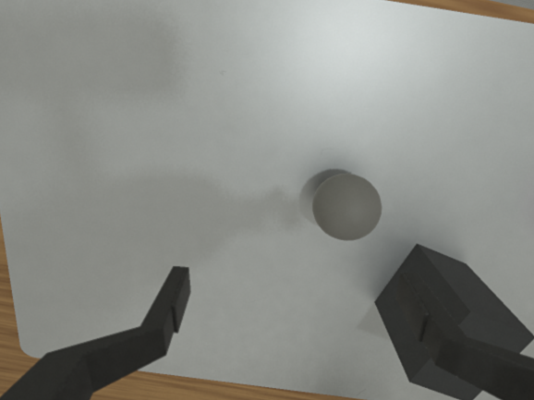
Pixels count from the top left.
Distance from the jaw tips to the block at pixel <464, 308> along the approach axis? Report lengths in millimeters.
61 mm

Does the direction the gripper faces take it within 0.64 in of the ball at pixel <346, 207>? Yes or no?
no

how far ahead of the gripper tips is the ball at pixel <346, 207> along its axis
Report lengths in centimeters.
8.4 cm

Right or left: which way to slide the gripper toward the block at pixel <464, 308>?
right

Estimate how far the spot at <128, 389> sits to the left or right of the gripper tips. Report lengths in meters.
0.136 m to the left

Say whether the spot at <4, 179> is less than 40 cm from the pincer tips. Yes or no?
yes

